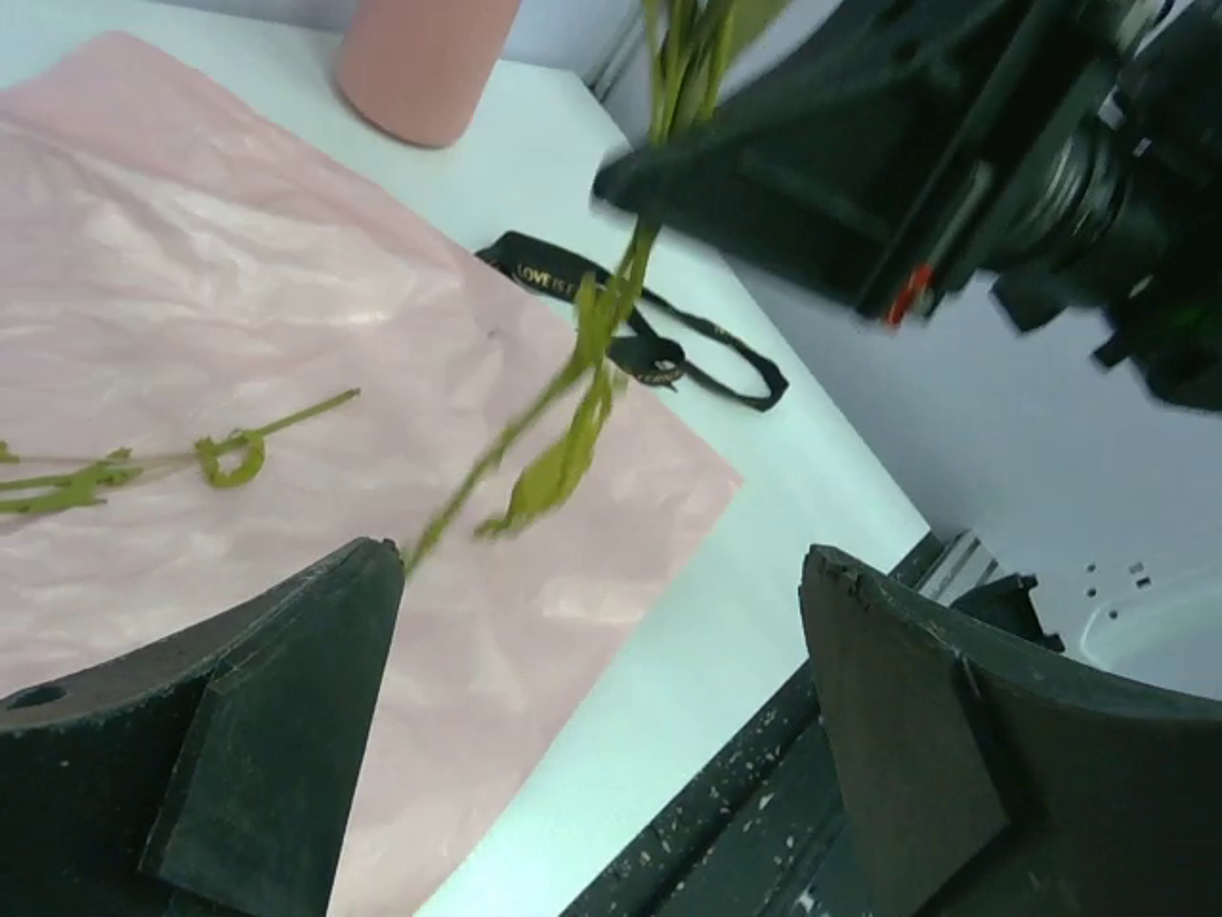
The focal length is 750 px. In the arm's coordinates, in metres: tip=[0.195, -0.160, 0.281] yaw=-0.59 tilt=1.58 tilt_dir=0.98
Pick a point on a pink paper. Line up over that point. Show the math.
Pink paper: at (205, 277)
Going straight down, the gripper lands at: (275, 844)
Error right in the image ~ -0.124 m
Error up in the image ~ 0.297 m
Image right, in the arm's axes = (cos(yaw), sin(yaw)) = (cos(-0.59), sin(-0.59)) = (0.831, -0.556)
Image up, in the arm's axes = (-sin(yaw), cos(yaw)) = (0.556, 0.831)
Move = error right * image right + error up * image up = -0.124 * (0.831, -0.556) + 0.297 * (0.556, 0.831) = (0.062, 0.316) m
Goal = tip + move = (0.195, -0.160) + (0.062, 0.316) = (0.257, 0.156) m
Length of the move = sqrt(0.062**2 + 0.316**2) = 0.322 m
Lined up before the move (within 0.02 m)? 0.322 >= 0.02, so no
